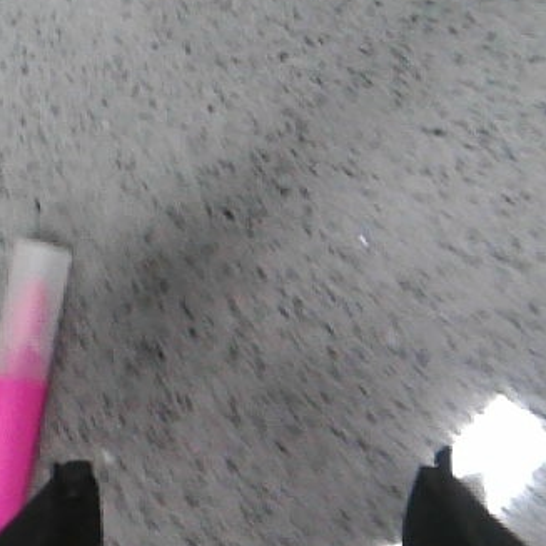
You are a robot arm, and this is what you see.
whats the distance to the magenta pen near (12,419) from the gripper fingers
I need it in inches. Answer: 4.6in, roughly.
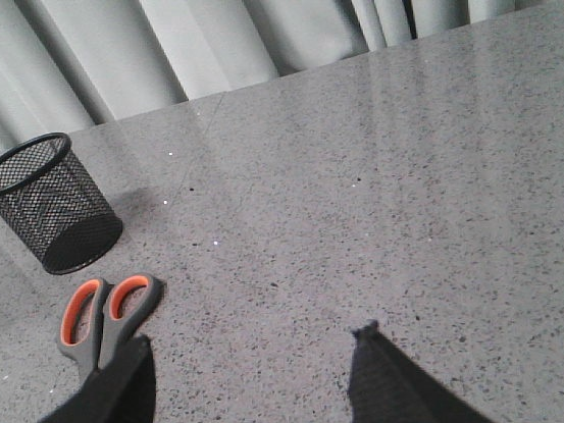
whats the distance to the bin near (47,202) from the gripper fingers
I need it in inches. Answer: 13.9in, roughly.
